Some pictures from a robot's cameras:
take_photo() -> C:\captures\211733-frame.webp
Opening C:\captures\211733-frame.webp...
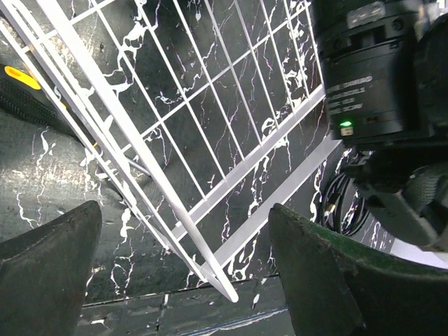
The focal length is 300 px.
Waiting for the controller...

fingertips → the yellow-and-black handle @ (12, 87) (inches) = 5
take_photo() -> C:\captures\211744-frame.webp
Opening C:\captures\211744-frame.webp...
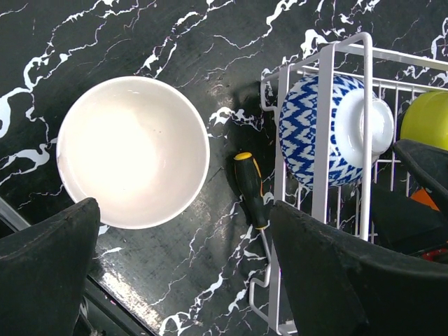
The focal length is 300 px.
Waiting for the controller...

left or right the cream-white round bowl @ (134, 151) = left
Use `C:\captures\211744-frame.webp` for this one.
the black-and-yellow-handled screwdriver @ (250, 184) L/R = right
